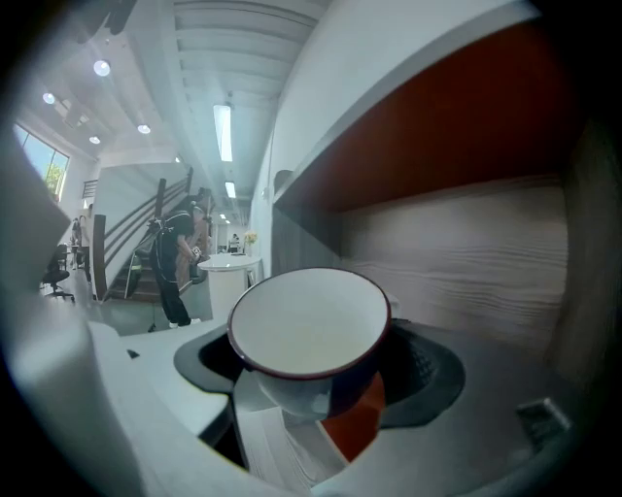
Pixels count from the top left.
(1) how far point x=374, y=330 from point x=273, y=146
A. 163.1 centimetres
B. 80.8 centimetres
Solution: A. 163.1 centimetres
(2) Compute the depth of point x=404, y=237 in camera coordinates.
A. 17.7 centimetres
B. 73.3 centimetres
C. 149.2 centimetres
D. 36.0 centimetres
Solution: A. 17.7 centimetres
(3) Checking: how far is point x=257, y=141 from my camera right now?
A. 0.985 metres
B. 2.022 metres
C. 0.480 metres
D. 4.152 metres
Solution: B. 2.022 metres
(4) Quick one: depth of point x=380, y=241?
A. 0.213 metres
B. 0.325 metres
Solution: A. 0.213 metres
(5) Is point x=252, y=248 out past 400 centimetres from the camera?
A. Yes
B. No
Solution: B. No
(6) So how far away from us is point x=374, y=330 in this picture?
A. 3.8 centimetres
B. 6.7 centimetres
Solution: B. 6.7 centimetres
